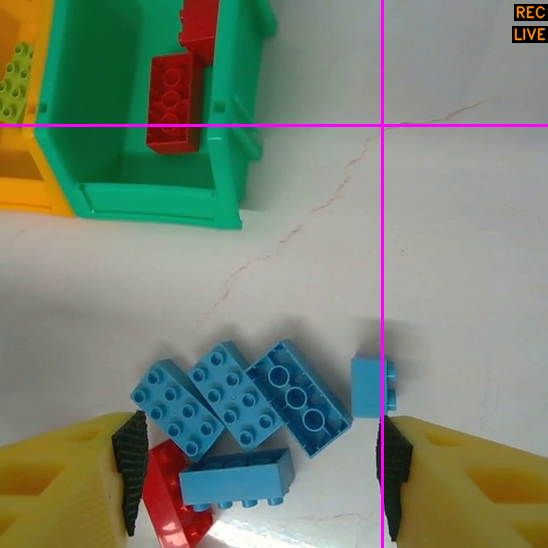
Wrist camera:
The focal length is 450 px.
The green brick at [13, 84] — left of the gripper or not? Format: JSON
{"result": true}
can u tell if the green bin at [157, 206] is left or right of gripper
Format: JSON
{"result": "left"}
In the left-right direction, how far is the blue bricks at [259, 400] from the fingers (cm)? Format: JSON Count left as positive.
{"left_cm": 0.1}
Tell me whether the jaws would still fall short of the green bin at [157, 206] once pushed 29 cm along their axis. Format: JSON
{"result": false}
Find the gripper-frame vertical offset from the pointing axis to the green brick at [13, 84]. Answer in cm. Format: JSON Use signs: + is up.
{"up_cm": 4.9}
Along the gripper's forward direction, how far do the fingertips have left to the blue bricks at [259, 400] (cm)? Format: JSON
{"result_cm": 14.1}
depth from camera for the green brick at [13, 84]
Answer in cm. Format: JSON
{"result_cm": 35.0}
